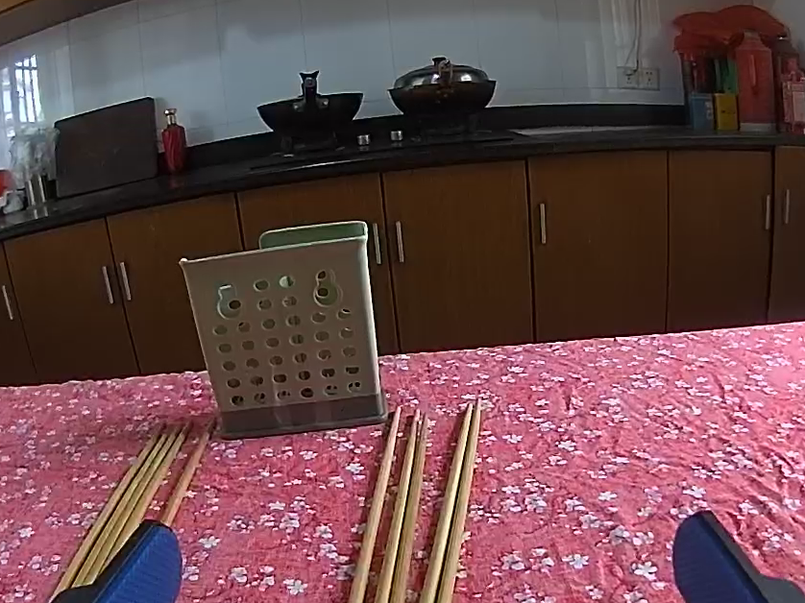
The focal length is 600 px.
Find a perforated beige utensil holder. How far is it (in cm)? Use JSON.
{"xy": [282, 311], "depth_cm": 40.3}
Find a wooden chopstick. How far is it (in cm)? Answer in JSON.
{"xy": [469, 458], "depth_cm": 38.6}
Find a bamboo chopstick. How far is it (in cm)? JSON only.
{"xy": [378, 497], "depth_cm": 34.8}
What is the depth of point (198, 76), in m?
1.79
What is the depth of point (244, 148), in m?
1.88
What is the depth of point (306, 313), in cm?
40.6
